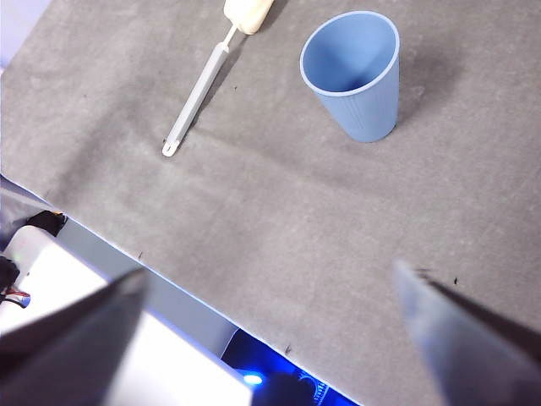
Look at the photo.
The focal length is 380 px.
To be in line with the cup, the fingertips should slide 3 in right.
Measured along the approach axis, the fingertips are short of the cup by 11 in.
